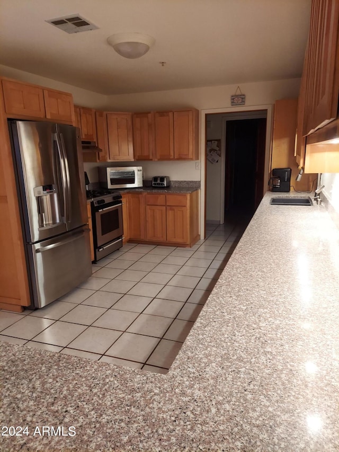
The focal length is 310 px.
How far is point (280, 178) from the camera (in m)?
4.121
